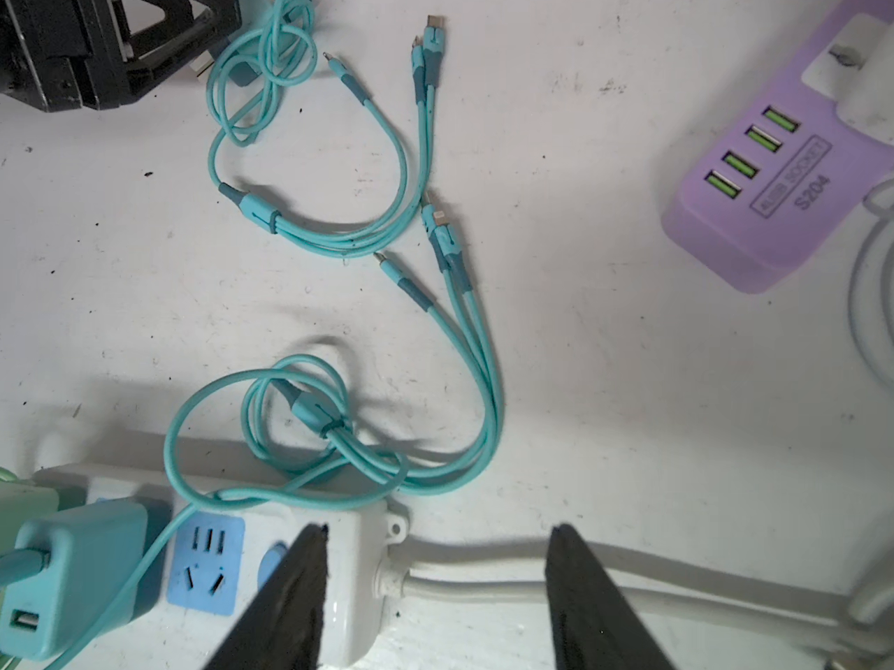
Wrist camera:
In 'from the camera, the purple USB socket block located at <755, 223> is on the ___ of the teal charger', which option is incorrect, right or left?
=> left
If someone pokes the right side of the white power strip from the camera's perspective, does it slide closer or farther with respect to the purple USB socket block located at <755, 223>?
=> farther
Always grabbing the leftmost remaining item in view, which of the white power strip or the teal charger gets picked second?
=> the white power strip
